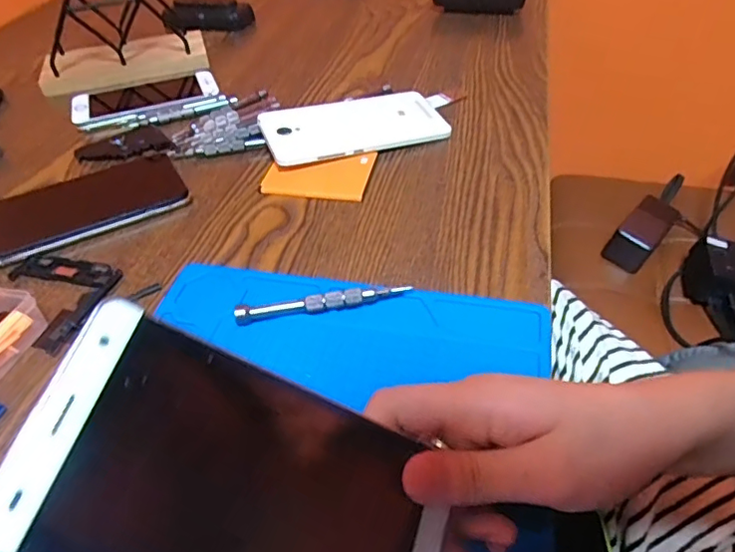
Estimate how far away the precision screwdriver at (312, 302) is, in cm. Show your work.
Opposite edges: (233, 316), (413, 289)
Real size across the line of sight ≈ 10.6 cm
Size in the image = √((413 − 233)² + (316 − 289)²) = 182 px
Focal length ≈ 560 px
Depth = focal length × real size ÷ size in the image = 560 × 10.6 ÷ 182 = 32.6 cm
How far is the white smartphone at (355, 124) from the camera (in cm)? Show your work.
Opposite edges: (258, 127), (450, 100)
Real size across the line of sight ≈ 16.3 cm
Size in the image = √((450 − 258)² + (127 − 100)²) = 194 px
Depth = focal length × real size ÷ size in the image = 560 × 16.3 ÷ 194 = 47.1 cm
